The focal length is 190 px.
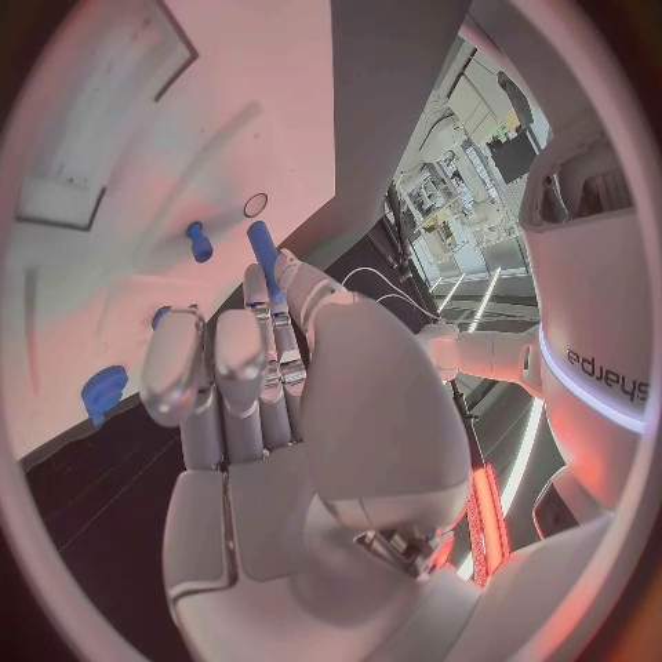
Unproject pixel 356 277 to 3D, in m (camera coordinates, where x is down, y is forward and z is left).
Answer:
(-0.149, 0.651, -0.115)

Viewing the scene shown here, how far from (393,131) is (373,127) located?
5.1 centimetres

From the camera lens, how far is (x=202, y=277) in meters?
0.158

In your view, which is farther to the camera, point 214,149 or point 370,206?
point 370,206

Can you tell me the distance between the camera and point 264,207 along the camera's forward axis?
147mm

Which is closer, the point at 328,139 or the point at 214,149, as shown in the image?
the point at 214,149

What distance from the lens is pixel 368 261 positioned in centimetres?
66.4

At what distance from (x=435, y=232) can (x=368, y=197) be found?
324.4 cm

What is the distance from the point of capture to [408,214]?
2.697 meters

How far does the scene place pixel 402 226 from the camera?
57.9 centimetres

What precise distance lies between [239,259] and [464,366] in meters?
0.478

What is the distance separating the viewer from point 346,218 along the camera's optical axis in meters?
0.350

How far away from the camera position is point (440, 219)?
2590 mm

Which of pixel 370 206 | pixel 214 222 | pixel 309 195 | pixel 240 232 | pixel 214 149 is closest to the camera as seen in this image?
pixel 214 149

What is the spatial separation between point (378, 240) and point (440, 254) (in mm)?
3049

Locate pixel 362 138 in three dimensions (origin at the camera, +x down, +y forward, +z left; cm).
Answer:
(-16.3, 15.6, -4.0)

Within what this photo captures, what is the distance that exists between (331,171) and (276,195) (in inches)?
2.90

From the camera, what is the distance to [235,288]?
0.248 meters

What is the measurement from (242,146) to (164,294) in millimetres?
120

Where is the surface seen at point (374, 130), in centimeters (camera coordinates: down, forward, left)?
(-17.3, 15.3, -5.4)

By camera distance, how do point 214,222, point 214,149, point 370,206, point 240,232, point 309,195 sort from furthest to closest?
point 370,206, point 309,195, point 240,232, point 214,222, point 214,149

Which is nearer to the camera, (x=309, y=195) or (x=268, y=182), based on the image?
(x=268, y=182)

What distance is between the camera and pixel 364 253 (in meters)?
0.663
